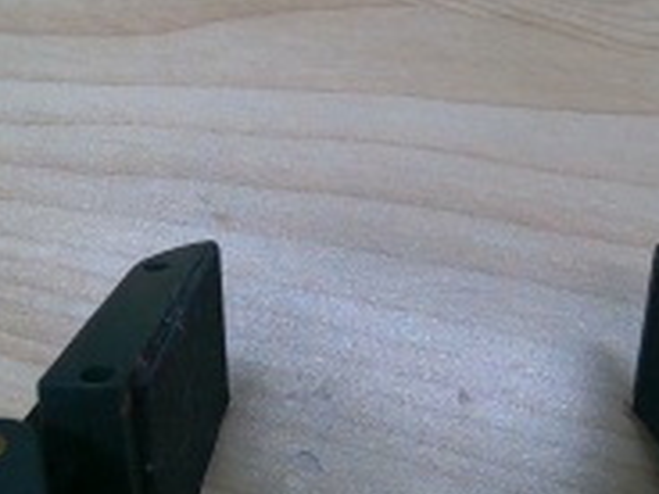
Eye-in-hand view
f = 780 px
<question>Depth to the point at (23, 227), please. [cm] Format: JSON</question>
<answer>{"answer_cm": 12.2}</answer>
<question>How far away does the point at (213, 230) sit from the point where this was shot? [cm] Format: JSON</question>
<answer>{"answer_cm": 12.0}</answer>
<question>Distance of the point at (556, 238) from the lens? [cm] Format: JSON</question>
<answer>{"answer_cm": 11.7}</answer>
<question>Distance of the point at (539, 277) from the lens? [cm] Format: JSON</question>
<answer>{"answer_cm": 11.3}</answer>
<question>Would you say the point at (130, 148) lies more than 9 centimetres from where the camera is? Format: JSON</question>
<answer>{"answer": true}</answer>
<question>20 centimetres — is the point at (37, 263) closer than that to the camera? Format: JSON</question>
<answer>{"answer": true}</answer>
